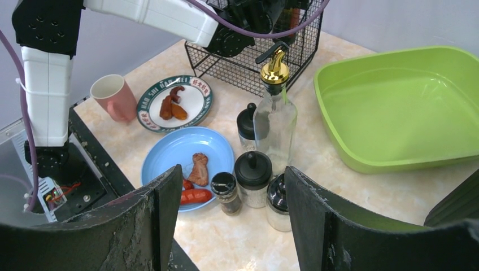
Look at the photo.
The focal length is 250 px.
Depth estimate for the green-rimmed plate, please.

The depth is 65.4 centimeters.

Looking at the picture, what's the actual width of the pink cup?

Probably around 7.7 centimeters.

